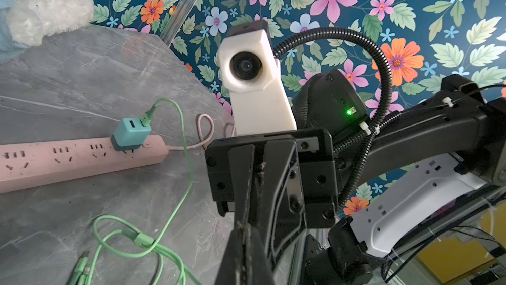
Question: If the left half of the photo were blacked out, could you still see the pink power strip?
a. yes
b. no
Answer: b. no

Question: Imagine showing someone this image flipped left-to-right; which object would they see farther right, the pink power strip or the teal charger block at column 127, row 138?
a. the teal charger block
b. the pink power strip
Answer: b. the pink power strip

